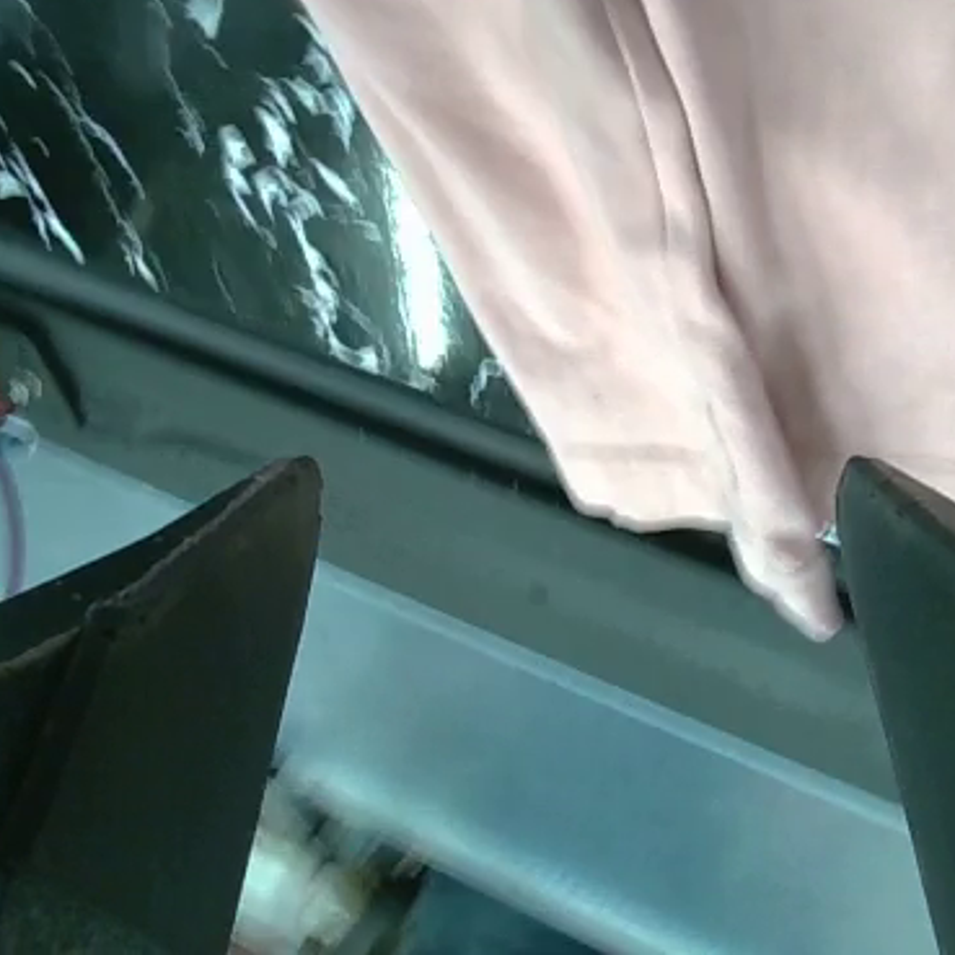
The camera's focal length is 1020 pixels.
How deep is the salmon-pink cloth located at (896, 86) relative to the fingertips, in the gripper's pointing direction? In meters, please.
0.08 meters ahead.
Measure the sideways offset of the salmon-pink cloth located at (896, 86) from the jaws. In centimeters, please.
About 6 centimeters to the right.
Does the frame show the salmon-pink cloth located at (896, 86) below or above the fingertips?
In the frame, the salmon-pink cloth located at (896, 86) is above the fingertips.
